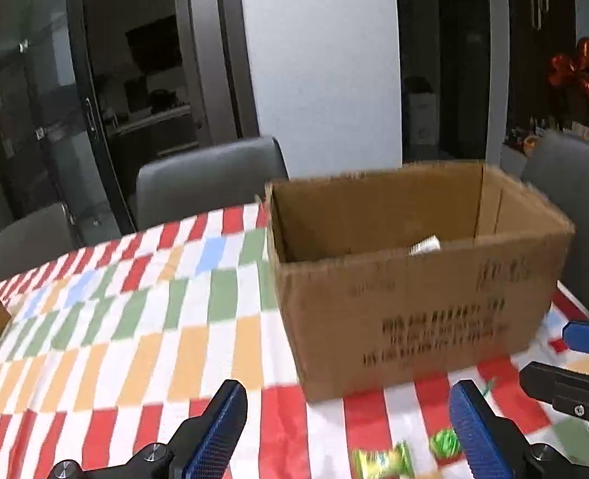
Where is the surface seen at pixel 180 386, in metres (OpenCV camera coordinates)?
(-0.125, 0.148, 0.321)

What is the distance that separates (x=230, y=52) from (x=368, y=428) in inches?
52.99

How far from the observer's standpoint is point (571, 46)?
5.454 ft

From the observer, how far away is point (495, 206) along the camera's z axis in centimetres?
31.6

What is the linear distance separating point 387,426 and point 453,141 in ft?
11.425

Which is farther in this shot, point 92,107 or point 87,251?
point 92,107

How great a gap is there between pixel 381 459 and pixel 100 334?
1.337ft

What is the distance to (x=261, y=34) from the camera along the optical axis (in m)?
1.164

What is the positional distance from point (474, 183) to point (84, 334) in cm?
55.5

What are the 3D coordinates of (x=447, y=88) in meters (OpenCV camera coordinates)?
(1.474, -1.620, 3.008)

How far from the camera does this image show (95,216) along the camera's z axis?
5.291 ft

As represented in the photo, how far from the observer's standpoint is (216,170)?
2.562 feet

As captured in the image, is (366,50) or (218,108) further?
(218,108)

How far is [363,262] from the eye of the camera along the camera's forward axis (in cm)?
19.9

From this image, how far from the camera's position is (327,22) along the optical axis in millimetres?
1151

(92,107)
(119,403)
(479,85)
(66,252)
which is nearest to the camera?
(119,403)

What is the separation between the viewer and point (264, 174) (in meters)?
0.783

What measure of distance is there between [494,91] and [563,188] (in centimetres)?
211.0

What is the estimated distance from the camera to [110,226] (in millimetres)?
1659

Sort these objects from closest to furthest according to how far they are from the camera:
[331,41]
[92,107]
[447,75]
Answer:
1. [331,41]
2. [92,107]
3. [447,75]

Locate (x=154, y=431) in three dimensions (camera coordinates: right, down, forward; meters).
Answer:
(-0.146, 0.177, 0.275)

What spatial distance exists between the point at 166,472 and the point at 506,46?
9.090 ft
